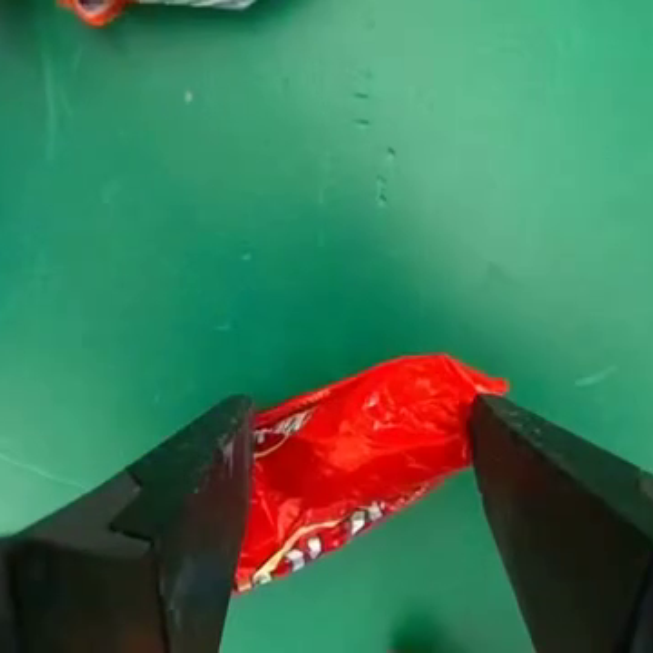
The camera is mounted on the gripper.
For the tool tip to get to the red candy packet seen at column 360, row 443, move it 2mm to the left, 3mm down and 1mm back.
